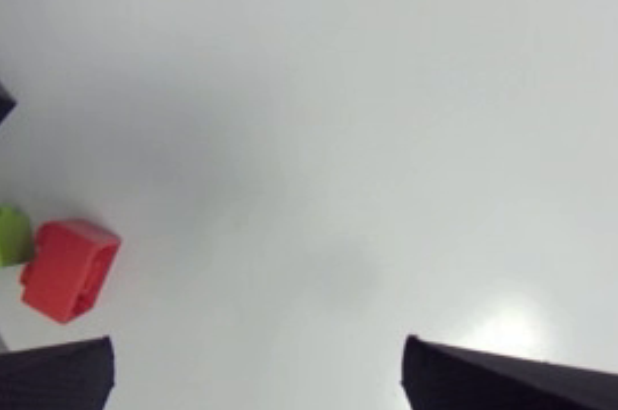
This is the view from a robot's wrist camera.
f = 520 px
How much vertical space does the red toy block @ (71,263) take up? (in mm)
31 mm
